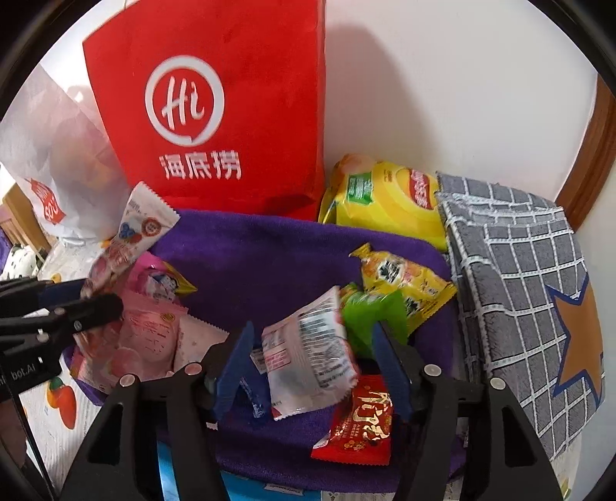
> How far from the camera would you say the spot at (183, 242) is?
About 24 centimeters.
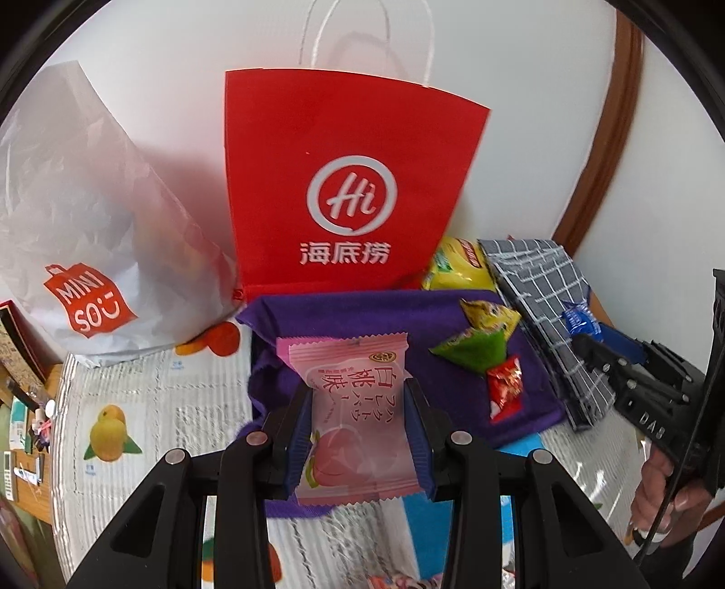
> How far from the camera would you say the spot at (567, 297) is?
About 41 centimeters.
